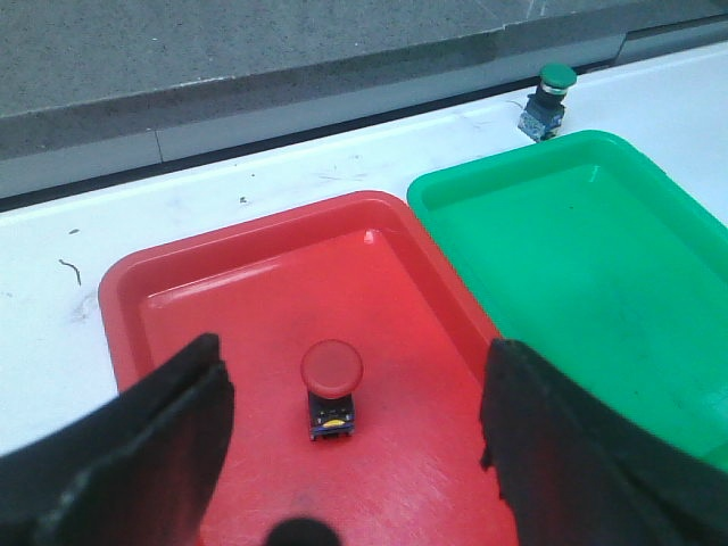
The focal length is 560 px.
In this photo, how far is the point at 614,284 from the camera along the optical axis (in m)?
0.497

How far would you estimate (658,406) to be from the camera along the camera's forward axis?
0.422 m

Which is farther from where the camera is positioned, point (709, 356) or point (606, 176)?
point (606, 176)

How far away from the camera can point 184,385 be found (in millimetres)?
91

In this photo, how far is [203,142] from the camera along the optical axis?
552 millimetres

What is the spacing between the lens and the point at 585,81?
72.0cm

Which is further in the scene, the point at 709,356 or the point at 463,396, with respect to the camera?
the point at 709,356

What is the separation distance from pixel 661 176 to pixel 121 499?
0.597m

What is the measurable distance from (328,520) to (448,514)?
77 mm

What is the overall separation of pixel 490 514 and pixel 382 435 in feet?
0.279

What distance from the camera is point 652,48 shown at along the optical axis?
2.507 feet

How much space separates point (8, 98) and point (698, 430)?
0.590 m

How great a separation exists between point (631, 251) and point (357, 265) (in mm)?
258

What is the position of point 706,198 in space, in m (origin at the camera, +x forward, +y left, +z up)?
(0.582, -0.354, 0.051)

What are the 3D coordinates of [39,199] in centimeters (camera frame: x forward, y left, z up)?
(52.5, 30.4, 4.5)

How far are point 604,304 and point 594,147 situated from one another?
0.197 meters

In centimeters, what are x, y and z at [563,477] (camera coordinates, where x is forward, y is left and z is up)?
(8.4, -3.0, -3.4)

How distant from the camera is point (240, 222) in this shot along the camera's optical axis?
20.29 inches

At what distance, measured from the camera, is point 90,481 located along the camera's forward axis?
0.212 feet

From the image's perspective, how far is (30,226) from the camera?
49.2 cm

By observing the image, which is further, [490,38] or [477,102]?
[477,102]

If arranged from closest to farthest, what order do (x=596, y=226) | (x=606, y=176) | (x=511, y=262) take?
(x=511, y=262) → (x=596, y=226) → (x=606, y=176)

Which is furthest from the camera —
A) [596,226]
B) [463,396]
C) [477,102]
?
[477,102]
